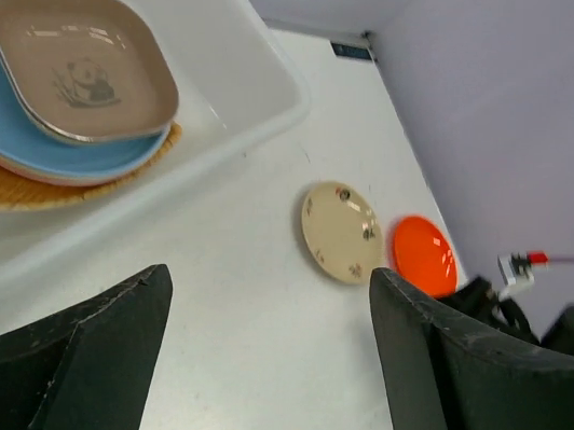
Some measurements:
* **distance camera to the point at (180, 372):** 412 mm.
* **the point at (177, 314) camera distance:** 432 mm.
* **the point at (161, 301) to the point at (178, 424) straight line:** 310 mm.
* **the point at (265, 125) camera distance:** 424 mm.
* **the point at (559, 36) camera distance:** 664 mm.
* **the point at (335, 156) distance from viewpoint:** 668 mm.
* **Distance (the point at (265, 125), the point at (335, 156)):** 262 mm.
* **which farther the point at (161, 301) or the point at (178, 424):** The point at (178, 424).
